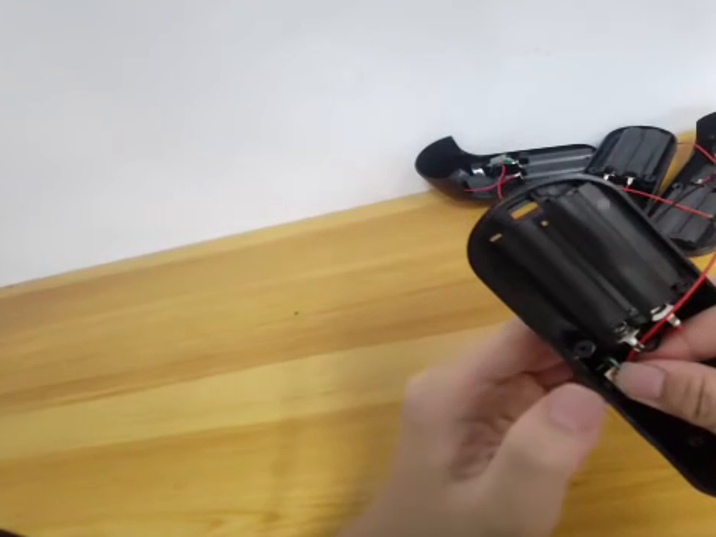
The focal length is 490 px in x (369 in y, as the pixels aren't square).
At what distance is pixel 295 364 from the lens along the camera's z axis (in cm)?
39.4

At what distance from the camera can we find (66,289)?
0.572 m

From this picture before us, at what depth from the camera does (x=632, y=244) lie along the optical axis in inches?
4.97

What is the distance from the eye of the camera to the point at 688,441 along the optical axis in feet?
0.391

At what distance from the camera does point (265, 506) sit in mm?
332

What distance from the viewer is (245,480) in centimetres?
35.2

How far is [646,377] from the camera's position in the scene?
0.127 meters
